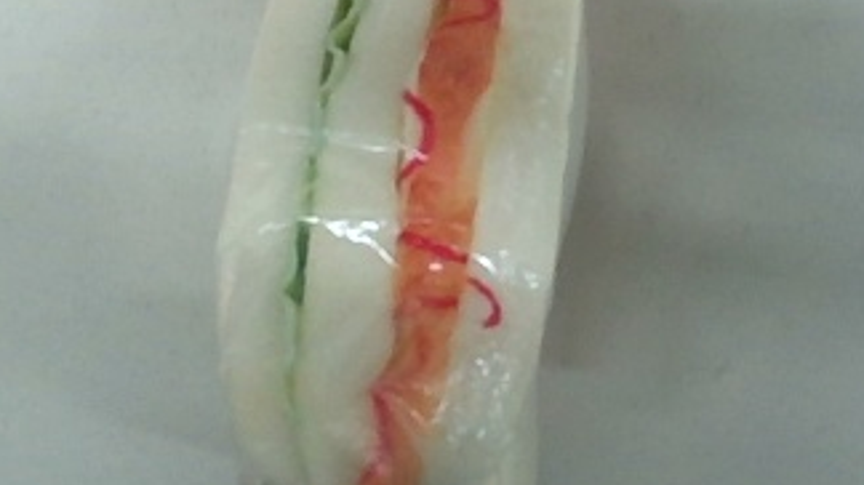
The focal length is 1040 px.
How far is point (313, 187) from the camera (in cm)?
14.3
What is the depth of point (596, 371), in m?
0.239
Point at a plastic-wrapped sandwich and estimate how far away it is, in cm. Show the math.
Location: (396, 203)
Edge pixels: (220, 261), (544, 310)
Size in the image = √((544 − 220)² + (310 − 261)²) = 328 px
Actual size ≈ 4.4 cm
Distance from the camera = focal length × actual size ÷ size in the image = 1040 × 4.4 ÷ 328 = 14.0 cm
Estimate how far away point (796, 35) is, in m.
0.209
